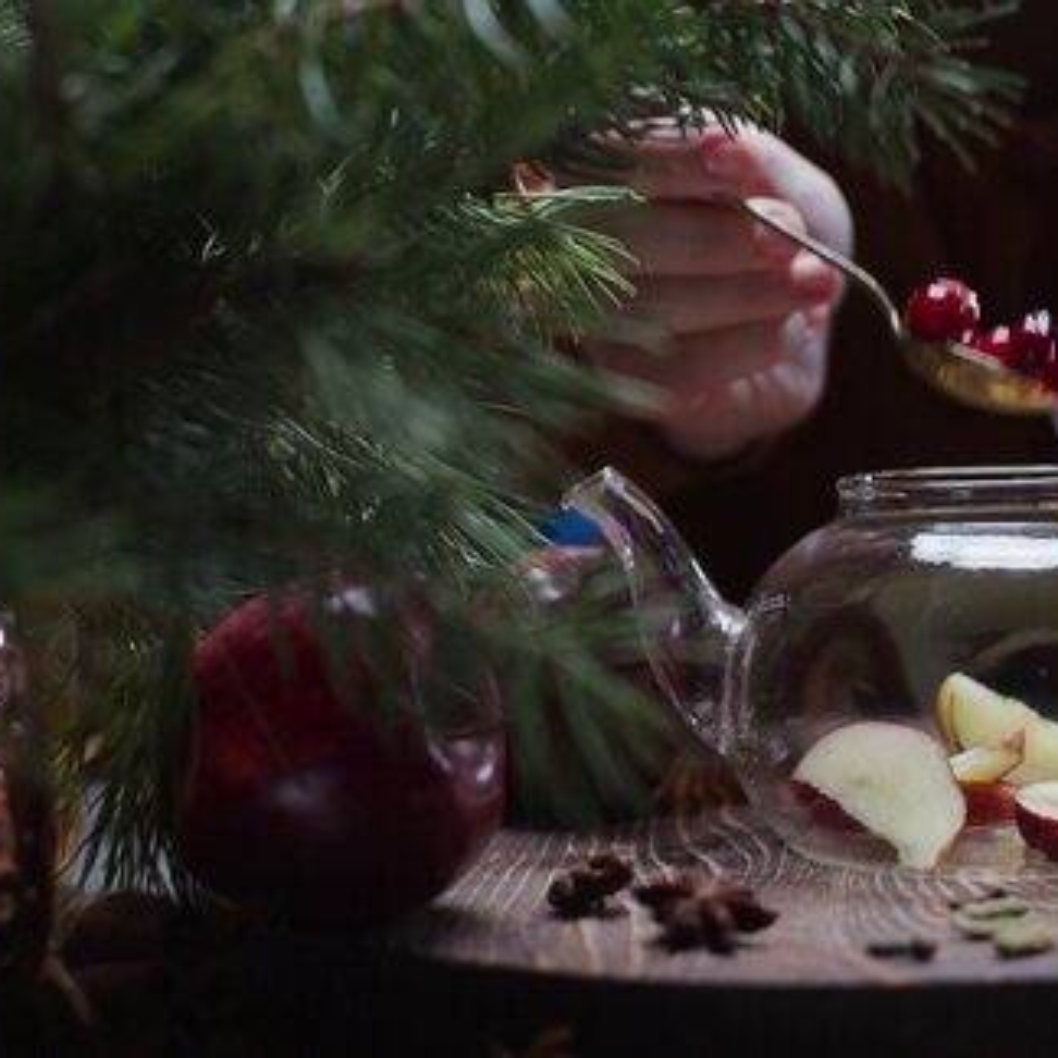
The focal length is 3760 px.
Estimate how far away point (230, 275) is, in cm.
64.8
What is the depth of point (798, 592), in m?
0.956
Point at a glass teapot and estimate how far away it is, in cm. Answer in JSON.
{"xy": [991, 664], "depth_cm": 93.9}
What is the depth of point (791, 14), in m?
0.723
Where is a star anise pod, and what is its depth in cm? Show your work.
Location: (703, 912)
Edge pixels: (635, 896), (772, 922)
Apparent span = sqrt((772 - 635)^2 + (922 - 896)^2) = 139 px
Actual span: about 3.0 cm
Depth = focal length * actual span / apparent span = 3760 * 3.0 / 139 = 81.2 cm
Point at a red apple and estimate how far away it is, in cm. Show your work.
Location: (324, 778)
Edge pixels: (194, 671), (448, 883)
Apparent span = sqrt((448 - 194)^2 + (883 - 671)^2) = 331 px
Actual span: about 7.1 cm
Depth = focal length * actual span / apparent span = 3760 * 7.1 / 331 = 80.7 cm
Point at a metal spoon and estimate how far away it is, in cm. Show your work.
Location: (932, 357)
Edge pixels: (739, 204), (1043, 413)
Apparent span = sqrt((1043 - 739)^2 + (413 - 204)^2) = 369 px
Actual span: about 10.1 cm
Depth = focal length * actual span / apparent span = 3760 * 10.1 / 369 = 102.9 cm
